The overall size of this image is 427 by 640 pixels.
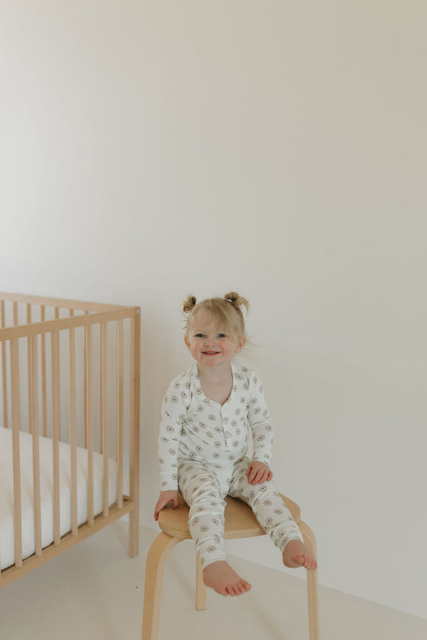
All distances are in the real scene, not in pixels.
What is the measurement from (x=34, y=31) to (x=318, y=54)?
45.2 inches

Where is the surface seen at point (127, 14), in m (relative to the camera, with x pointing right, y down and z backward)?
(-0.29, -1.03, -2.00)

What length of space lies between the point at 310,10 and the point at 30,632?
1894 mm

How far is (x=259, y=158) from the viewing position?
1818 mm

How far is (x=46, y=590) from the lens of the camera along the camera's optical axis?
1830mm

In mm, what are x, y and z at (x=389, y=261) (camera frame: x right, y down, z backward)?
(490, -164, -1653)

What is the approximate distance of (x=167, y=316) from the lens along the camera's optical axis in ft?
6.79

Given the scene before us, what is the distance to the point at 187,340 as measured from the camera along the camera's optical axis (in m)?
1.54

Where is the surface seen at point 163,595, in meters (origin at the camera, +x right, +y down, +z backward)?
(-0.15, 0.84, -1.81)

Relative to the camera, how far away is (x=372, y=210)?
1.66 m

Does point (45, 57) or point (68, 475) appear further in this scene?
point (45, 57)

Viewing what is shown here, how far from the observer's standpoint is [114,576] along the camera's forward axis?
1912 mm

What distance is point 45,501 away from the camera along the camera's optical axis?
1.65 meters

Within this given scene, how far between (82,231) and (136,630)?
1.35 meters

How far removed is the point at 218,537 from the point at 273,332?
0.72 metres

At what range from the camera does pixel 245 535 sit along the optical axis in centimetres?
138

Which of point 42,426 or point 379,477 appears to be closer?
point 379,477

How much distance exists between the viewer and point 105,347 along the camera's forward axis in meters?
1.85

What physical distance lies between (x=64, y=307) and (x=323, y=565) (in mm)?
1228

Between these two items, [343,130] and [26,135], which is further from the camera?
[26,135]

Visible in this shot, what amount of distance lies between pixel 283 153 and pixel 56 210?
0.96 metres
